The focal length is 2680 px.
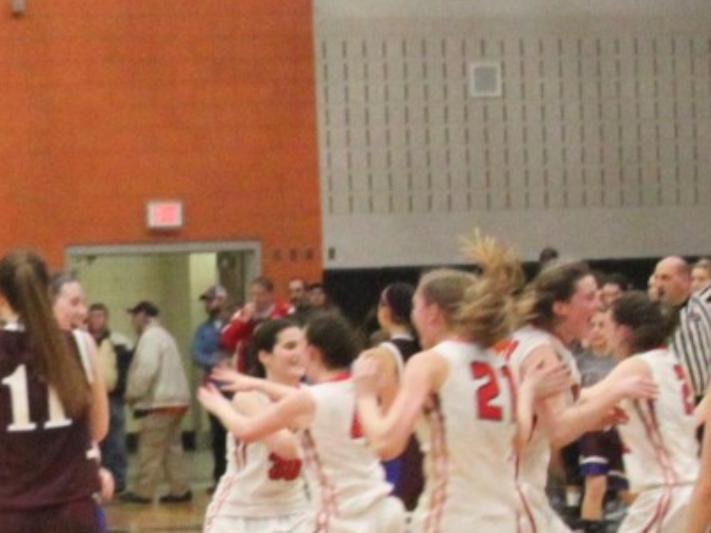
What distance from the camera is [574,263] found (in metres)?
9.17

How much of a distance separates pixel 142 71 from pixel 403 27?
255 centimetres

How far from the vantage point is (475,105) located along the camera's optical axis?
25545 millimetres

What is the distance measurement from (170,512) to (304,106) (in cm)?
456

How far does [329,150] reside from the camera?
992 inches

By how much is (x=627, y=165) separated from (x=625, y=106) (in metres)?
0.57

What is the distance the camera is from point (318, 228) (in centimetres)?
2505

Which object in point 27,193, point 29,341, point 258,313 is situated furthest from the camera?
point 27,193

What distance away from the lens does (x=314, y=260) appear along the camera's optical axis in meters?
25.0

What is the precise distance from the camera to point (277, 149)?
25018mm

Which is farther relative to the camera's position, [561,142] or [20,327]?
[561,142]

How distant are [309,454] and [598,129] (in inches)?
658

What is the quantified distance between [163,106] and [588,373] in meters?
8.61

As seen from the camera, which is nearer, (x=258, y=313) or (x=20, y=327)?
(x=20, y=327)

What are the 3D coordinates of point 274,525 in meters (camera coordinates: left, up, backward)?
(0.31, -0.98, -10.15)

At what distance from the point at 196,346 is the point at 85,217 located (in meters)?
1.81

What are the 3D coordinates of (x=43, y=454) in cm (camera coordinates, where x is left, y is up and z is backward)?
(95, -57, -820)

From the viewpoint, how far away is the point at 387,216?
25.2 meters

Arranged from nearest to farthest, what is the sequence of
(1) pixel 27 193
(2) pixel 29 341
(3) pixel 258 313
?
(2) pixel 29 341 → (3) pixel 258 313 → (1) pixel 27 193

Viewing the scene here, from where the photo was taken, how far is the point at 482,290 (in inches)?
340

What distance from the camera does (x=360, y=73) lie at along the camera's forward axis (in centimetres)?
2529

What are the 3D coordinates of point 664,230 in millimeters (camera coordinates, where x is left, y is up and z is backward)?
(-3004, 355, -25989)

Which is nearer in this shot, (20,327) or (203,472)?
(20,327)
